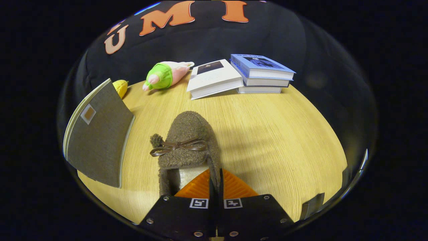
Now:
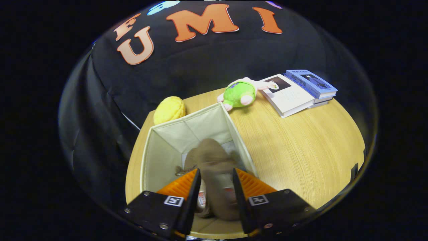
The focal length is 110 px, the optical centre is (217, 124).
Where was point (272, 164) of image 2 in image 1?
[141, 145]
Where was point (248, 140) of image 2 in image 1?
[140, 120]
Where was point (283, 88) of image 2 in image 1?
[211, 70]
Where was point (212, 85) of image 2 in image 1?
hidden
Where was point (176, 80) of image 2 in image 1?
[134, 67]
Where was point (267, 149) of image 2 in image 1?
[148, 129]
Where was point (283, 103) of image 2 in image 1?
[196, 83]
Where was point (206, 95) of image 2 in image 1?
hidden
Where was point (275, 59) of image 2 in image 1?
[232, 47]
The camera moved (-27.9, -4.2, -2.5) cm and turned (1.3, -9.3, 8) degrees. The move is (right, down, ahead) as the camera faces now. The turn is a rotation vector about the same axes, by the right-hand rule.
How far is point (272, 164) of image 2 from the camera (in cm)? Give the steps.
Same point in image 1: (141, 145)
Lens distortion: too large to triangulate
Depth: about 25.4 cm
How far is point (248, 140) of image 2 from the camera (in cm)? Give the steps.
Same point in image 1: (140, 120)
Lens distortion: too large to triangulate
Depth: about 33.6 cm
